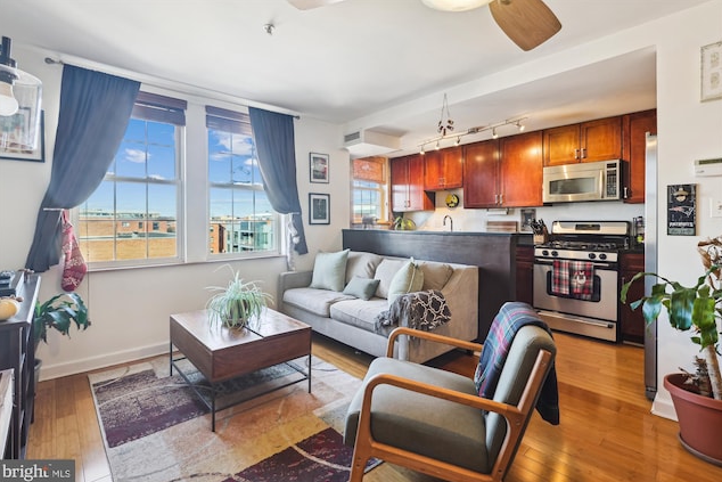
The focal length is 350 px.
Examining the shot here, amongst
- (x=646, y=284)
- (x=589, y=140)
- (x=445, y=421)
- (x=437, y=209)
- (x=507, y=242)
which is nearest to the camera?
(x=445, y=421)

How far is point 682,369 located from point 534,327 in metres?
1.48

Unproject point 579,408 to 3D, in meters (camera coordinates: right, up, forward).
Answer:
(1.48, -1.14, 2.38)

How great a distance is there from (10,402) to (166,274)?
7.69 feet

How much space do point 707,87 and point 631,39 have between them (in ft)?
1.91

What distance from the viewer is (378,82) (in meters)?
3.34

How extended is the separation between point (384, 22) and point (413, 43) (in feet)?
1.18

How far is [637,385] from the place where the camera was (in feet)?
8.83

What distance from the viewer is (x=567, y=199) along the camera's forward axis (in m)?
4.16

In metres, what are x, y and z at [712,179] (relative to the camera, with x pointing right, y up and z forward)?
(2.09, 0.37, 2.10)

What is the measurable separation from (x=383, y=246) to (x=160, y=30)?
295 cm

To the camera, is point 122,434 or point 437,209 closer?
point 122,434

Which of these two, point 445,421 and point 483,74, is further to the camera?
point 483,74

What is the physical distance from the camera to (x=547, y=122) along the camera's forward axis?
411 centimetres

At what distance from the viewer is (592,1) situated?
2106 millimetres

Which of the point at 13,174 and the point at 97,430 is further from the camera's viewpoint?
the point at 13,174

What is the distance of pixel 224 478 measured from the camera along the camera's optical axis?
1.72 meters

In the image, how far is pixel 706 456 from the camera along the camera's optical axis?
183 centimetres

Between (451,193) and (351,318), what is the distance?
3.28 meters

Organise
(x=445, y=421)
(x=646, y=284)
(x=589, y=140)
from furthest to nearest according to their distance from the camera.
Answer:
(x=589, y=140), (x=646, y=284), (x=445, y=421)

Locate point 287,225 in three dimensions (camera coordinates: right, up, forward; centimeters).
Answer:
(-89, 19, 427)

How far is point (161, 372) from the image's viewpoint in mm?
2947

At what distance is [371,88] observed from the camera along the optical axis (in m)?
3.48
